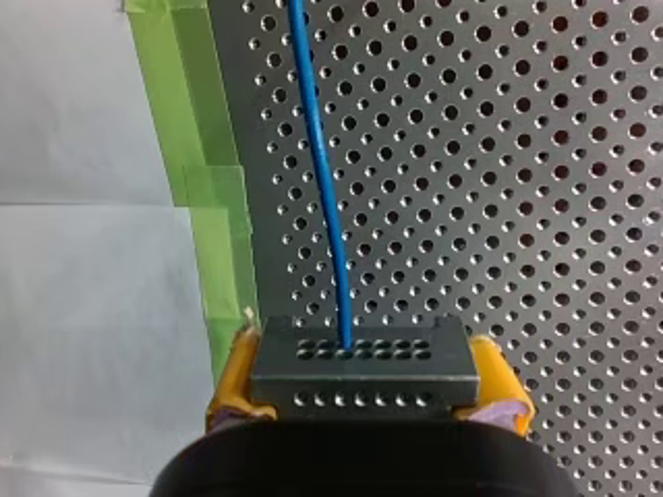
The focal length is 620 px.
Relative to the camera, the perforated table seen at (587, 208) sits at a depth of 36 cm.
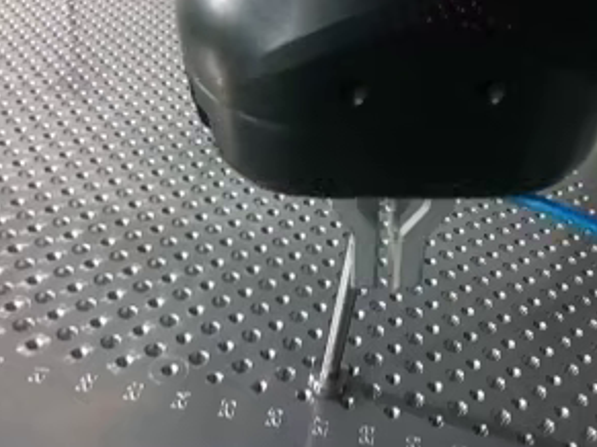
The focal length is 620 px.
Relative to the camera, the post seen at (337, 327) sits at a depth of 26 cm.
